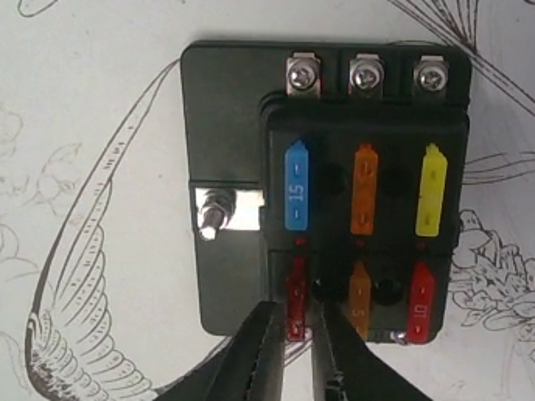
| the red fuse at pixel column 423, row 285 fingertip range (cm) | 3.9 |
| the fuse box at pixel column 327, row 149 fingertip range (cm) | 4.2 |
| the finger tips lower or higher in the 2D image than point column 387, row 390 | higher |
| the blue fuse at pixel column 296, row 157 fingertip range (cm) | 3.8 |
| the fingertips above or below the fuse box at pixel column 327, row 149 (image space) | below |
